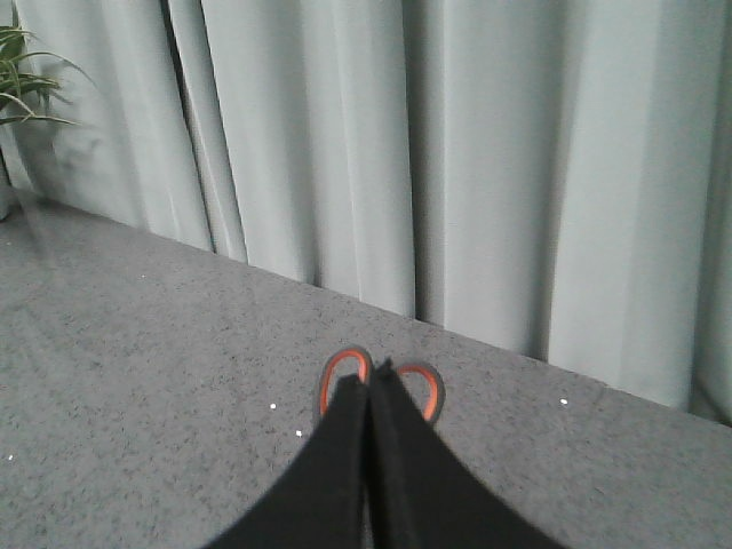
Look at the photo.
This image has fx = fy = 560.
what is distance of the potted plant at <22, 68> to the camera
89.0 centimetres
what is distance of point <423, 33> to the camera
52.5 centimetres
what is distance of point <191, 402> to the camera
53.2 centimetres
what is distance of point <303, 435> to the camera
48.8 centimetres
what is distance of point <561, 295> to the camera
53.8 centimetres
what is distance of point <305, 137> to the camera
65.4 centimetres
